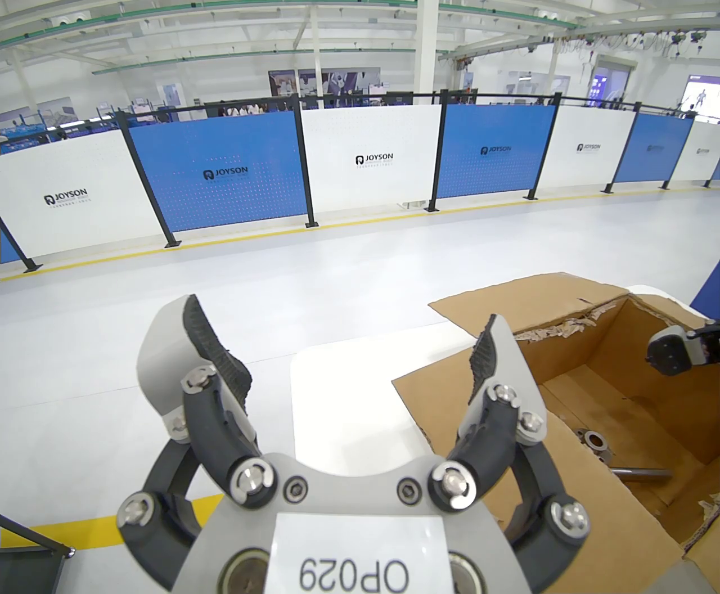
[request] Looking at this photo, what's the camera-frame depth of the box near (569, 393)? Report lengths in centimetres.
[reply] 44 centimeters.
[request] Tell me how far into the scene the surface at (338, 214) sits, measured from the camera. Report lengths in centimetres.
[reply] 292 centimeters.
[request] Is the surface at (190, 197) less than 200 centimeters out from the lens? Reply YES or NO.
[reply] NO.
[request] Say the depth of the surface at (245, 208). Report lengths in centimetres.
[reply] 263 centimeters.
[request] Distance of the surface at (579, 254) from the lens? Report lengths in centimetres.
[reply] 224 centimeters.
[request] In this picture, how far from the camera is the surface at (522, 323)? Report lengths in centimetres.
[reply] 35 centimeters.
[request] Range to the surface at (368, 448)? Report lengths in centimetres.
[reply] 39 centimeters.
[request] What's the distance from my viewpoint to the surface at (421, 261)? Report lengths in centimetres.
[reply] 220 centimeters.
